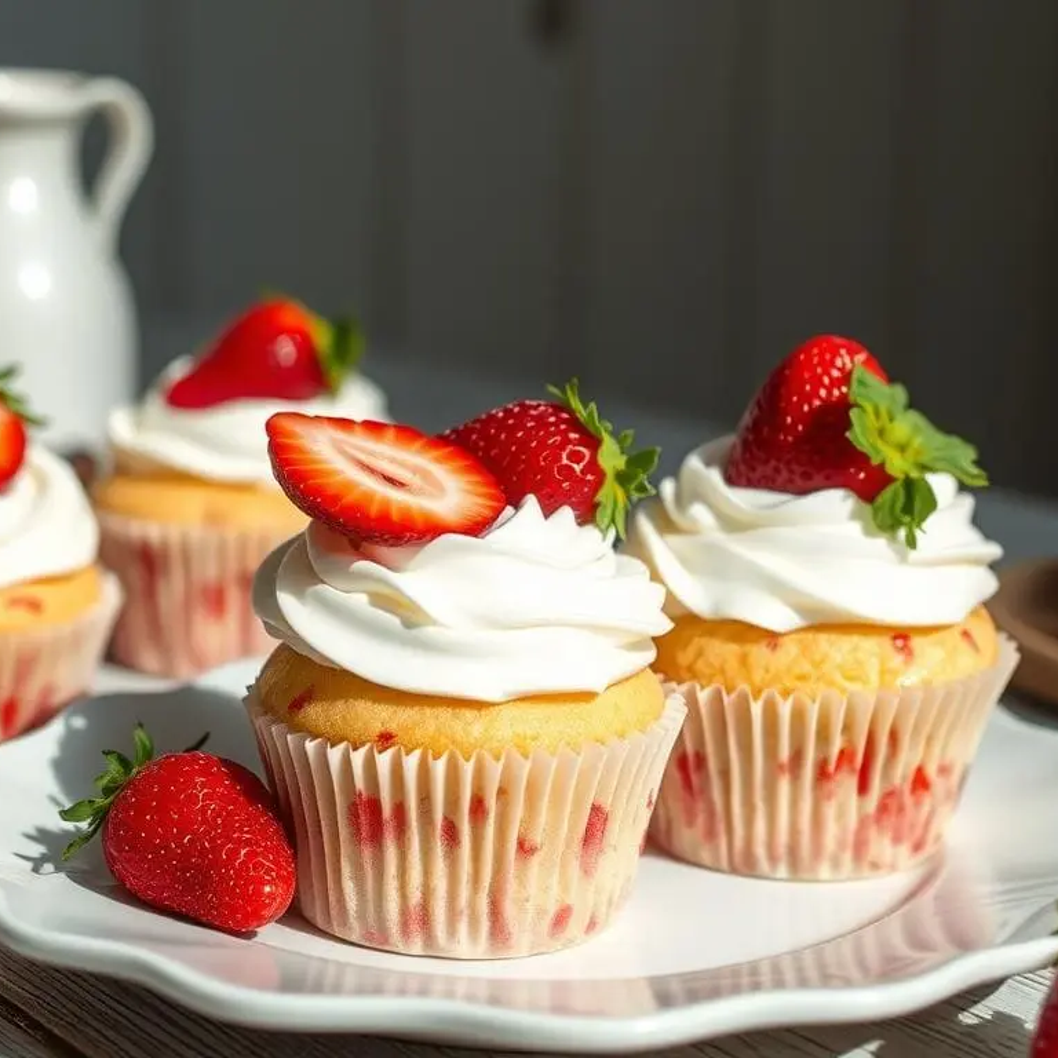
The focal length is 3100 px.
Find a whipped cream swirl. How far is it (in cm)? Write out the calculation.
Pixel: (469, 608)
Edge pixels: (254, 601), (668, 619)
Size in the image = sqrt((668 - 254)**2 + (619 - 601)**2) = 414 px
Physical size ~ 6.9 cm
Depth = focal length * physical size / size in the image = 3100 * 6.9 / 414 = 51.7 cm
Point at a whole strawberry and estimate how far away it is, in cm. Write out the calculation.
Pixel: (846, 438)
Edge pixels: (750, 402), (984, 484)
Size in the image = sqrt((984 - 750)**2 + (484 - 402)**2) = 248 px
Physical size ~ 4.4 cm
Depth = focal length * physical size / size in the image = 3100 * 4.4 / 248 = 55.0 cm
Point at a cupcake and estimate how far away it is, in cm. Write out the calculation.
Pixel: (463, 678)
Edge pixels: (452, 434), (474, 956)
Size in the image = sqrt((474 - 452)**2 + (956 - 434)**2) = 522 px
Physical size ~ 8.8 cm
Depth = focal length * physical size / size in the image = 3100 * 8.8 / 522 = 52.3 cm
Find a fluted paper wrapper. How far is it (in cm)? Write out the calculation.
Pixel: (467, 836)
Edge pixels: (296, 839), (645, 836)
Size in the image = sqrt((645 - 296)**2 + (839 - 836)**2) = 349 px
Physical size ~ 5.8 cm
Depth = focal length * physical size / size in the image = 3100 * 5.8 / 349 = 51.5 cm
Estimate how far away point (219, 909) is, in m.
0.498
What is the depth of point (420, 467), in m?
0.523
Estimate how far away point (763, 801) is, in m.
0.560
